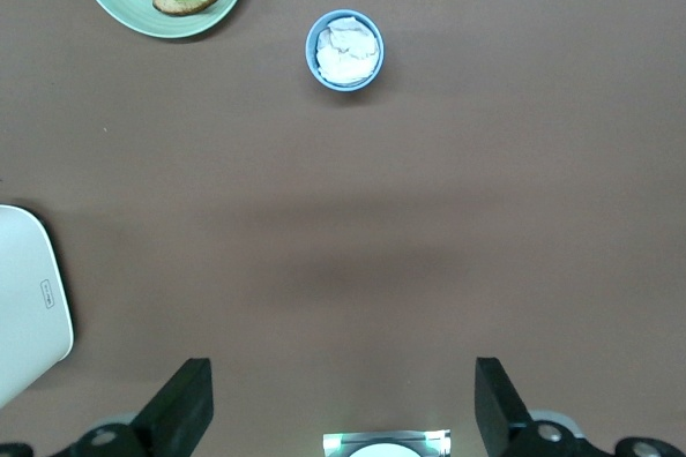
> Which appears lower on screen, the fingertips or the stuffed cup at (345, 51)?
the fingertips
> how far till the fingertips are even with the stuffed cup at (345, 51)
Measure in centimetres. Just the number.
33.4
